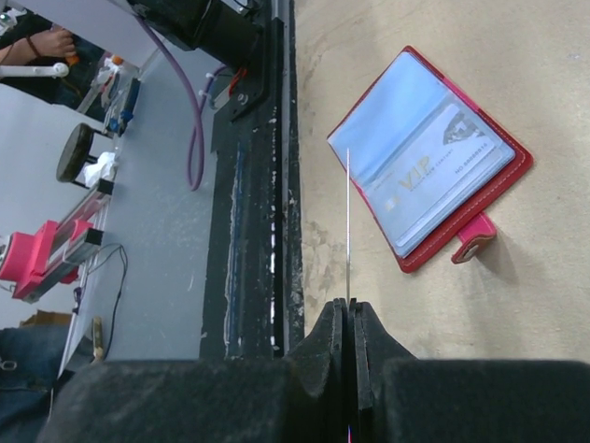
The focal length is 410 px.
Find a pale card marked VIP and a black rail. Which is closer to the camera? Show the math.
Pale card marked VIP: pixel (432, 173), depth: about 26.3 cm
Black rail: pixel (252, 181), depth: about 43.5 cm
Depths: 26.3 < 43.5
Closer to the camera: pale card marked VIP
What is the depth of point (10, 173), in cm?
228.4
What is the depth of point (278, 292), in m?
0.357
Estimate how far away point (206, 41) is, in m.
0.477
